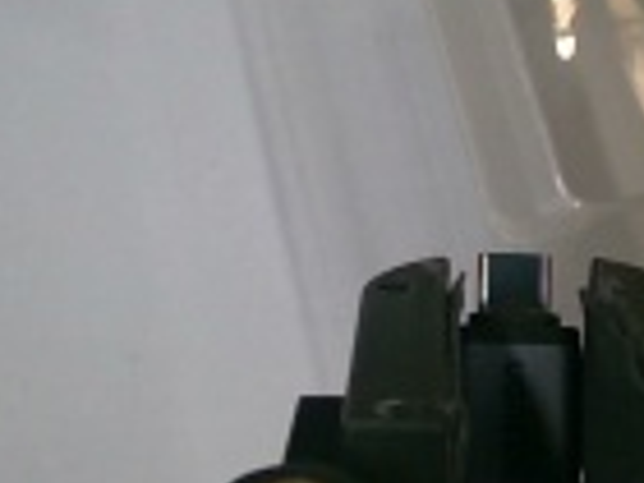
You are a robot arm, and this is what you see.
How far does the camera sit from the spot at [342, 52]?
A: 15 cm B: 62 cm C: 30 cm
C
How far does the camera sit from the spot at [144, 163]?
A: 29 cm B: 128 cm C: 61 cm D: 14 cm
A
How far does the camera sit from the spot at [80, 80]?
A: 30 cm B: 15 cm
A
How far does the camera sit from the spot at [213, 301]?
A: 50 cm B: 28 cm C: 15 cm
B
